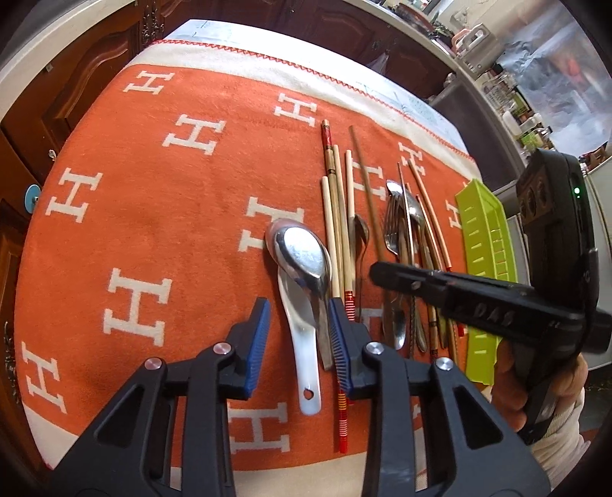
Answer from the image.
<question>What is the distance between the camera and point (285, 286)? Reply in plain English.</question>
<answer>The distance from the camera to point (285, 286) is 157 mm.</answer>
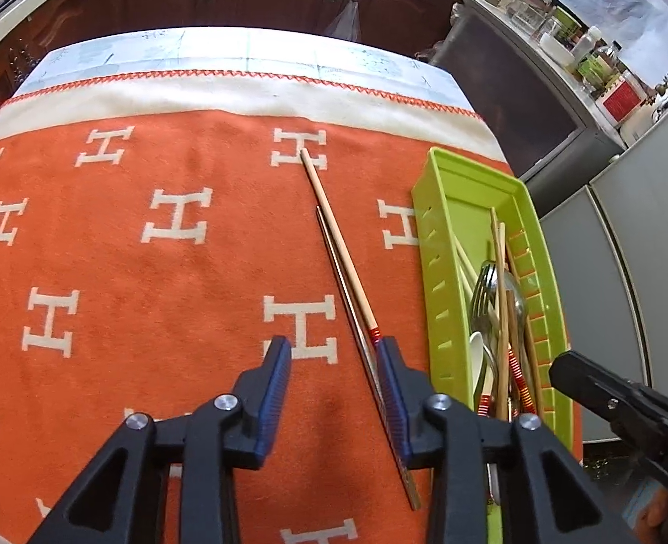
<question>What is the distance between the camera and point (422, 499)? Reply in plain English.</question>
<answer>The distance from the camera to point (422, 499) is 162 mm.</answer>
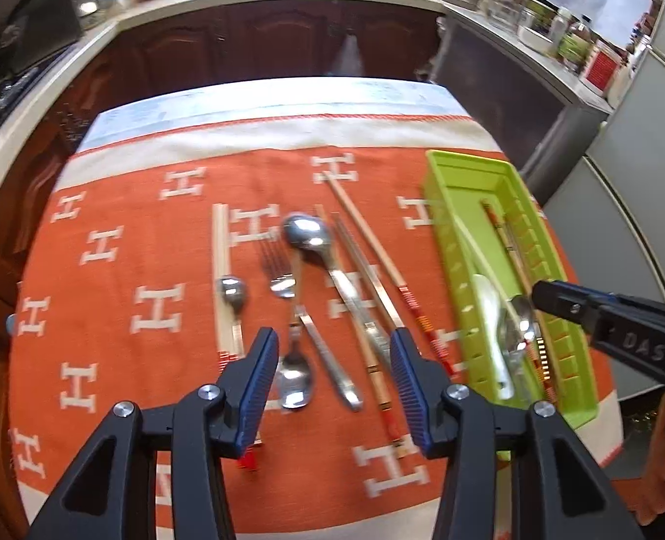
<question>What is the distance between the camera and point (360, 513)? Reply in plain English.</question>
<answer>The distance from the camera to point (360, 513) is 171 mm.</answer>
